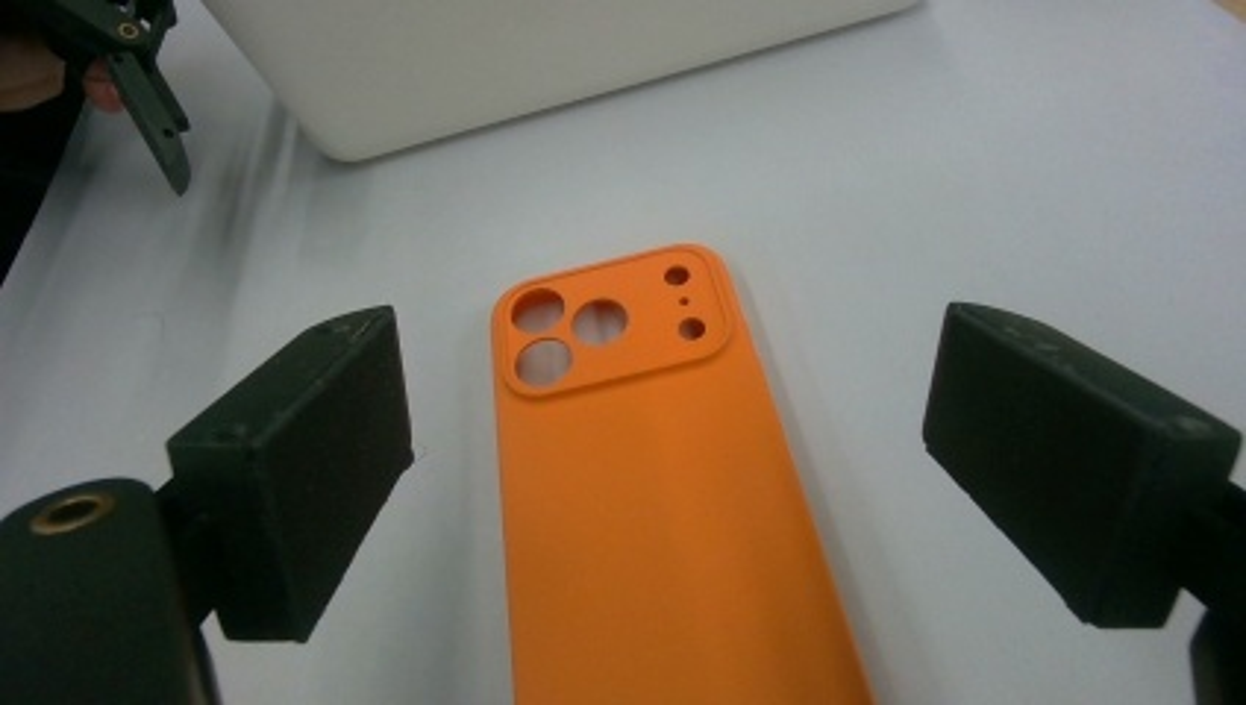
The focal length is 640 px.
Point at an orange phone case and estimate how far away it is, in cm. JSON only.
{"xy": [677, 609], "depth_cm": 14.4}
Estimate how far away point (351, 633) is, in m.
0.164
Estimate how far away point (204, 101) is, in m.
0.324
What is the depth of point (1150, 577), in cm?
6.8
